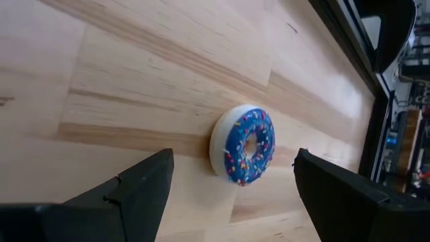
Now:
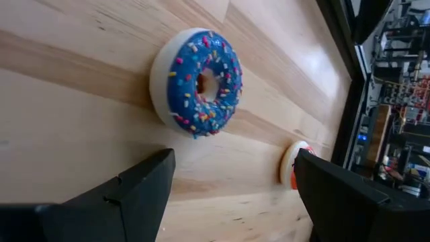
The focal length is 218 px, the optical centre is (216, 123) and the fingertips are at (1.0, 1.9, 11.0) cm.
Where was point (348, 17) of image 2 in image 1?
[367, 51]
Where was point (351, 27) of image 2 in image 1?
[370, 59]
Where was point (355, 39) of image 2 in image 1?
[376, 69]
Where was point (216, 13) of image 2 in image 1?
[262, 81]
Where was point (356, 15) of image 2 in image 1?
[375, 48]
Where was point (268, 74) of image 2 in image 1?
[300, 114]
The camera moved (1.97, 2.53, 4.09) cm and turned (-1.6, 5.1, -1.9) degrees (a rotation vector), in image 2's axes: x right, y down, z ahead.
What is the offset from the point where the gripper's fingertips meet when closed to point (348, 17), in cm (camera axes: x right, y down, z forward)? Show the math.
Same point in image 1: (367, 51)
Lens distortion: small
With the camera's turn undone = (367, 51) rotated by (1.6, -5.1, 1.9) degrees = (343, 53)
Shift in y = 53 - 17 = 36 px
Pixels from centre = 53 - 123 = -70 px
Depth = (focal length * move down - pixels from centre * move ahead) / shift = (218 * 2.53 - (-70) * 4.09) / 36 = (551.54 - (-286.3)) / 36 = 837.84 / 36 = 23.3 cm
Right of the camera ≈ 14.3 cm
Down from the camera ≈ -11.5 cm
Offset = (right, down, depth) - fingertips = (14.3, -11.5, 23.3) - (1.0, 1.9, 11.0) = (13.3, -13.4, 12.3) cm
Would the fingertips close on that exact spot? no
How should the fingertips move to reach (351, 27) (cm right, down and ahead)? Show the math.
Same point in image 1: (370, 59)
Lens distortion: small
With the camera's turn undone = (370, 59) rotated by (1.6, -5.1, 1.9) degrees = (346, 61)
Shift in y = 61 - 27 = 34 px
Pixels from centre = 61 - 123 = -62 px
Depth = (focal length * move down - pixels from centre * move ahead) / shift = (218 * 2.53 - (-62) * 4.09) / 34 = (551.54 - (-253.58)) / 34 = 805.12 / 34 = 23.7 cm
Right of the camera ≈ 14.8 cm
Down from the camera ≈ -10.6 cm
Offset = (right, down, depth) - fingertips = (14.8, -10.6, 23.7) - (1.0, 1.9, 11.0) = (13.8, -12.5, 12.7) cm
Would the fingertips close on that exact spot? no
